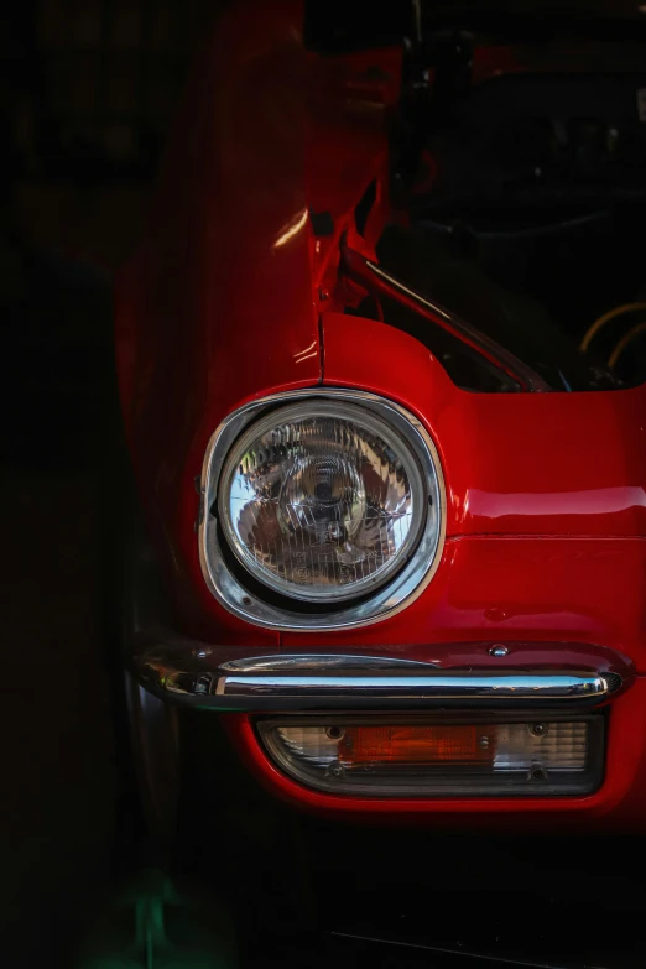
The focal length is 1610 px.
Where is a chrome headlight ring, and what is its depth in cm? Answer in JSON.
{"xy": [344, 610], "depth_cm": 133.9}
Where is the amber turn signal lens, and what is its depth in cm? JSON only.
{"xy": [441, 755], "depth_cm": 138.8}
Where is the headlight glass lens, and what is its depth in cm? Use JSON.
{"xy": [322, 500], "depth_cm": 134.0}
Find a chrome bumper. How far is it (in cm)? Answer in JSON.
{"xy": [332, 675], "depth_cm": 130.2}
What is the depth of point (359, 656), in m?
1.307
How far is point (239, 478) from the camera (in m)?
1.334
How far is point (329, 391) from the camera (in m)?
1.324
